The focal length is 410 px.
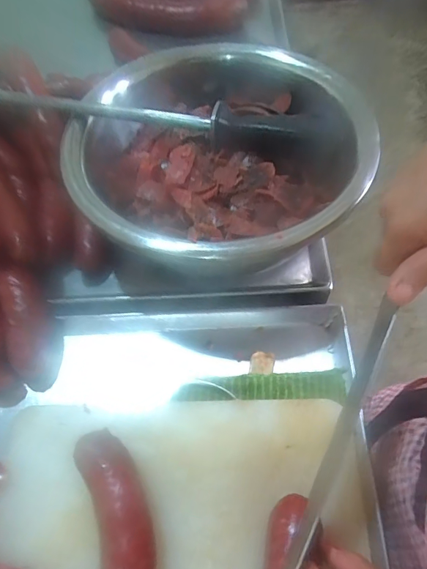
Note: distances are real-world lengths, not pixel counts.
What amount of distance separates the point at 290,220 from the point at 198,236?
96mm

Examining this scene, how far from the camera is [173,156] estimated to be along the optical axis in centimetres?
41.0

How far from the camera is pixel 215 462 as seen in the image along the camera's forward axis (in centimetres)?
33.0

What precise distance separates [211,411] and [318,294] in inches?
6.40

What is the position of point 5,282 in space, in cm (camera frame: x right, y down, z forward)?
(-19.1, 0.1, 39.8)

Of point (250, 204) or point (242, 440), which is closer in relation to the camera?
point (242, 440)

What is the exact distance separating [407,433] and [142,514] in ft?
0.73

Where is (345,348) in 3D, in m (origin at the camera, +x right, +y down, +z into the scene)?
(0.131, 0.064, 0.396)

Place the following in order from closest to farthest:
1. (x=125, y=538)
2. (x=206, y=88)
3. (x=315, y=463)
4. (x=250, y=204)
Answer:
(x=125, y=538), (x=315, y=463), (x=250, y=204), (x=206, y=88)

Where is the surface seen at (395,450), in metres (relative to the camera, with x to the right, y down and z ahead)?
(0.154, 0.141, 0.326)

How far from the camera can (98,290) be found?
0.44 m

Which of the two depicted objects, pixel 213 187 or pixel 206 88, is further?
pixel 206 88

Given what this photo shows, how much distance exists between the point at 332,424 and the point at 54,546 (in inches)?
9.36

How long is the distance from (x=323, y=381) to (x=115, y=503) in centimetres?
20.8

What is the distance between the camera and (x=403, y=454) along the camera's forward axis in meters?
0.31

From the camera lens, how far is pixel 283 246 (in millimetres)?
334

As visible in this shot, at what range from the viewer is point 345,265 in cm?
135.7

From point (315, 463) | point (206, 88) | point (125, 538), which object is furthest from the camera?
point (206, 88)

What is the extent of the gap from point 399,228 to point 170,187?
0.21m

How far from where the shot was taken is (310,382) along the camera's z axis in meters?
0.38

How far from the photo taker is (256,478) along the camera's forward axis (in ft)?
1.05

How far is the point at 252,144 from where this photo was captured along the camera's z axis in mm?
404
